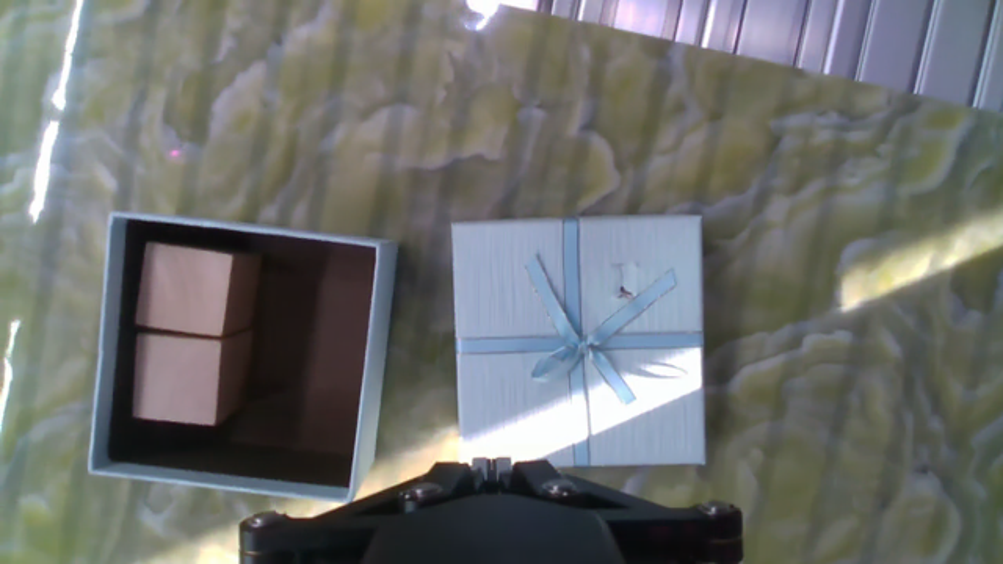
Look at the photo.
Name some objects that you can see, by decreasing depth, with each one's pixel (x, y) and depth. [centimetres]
1. open gift box: [304, 422]; 44.2 cm
2. white gift box lid: [503, 411]; 41.0 cm
3. wooden block: [177, 378]; 39.0 cm
4. wooden block: [209, 293]; 38.6 cm

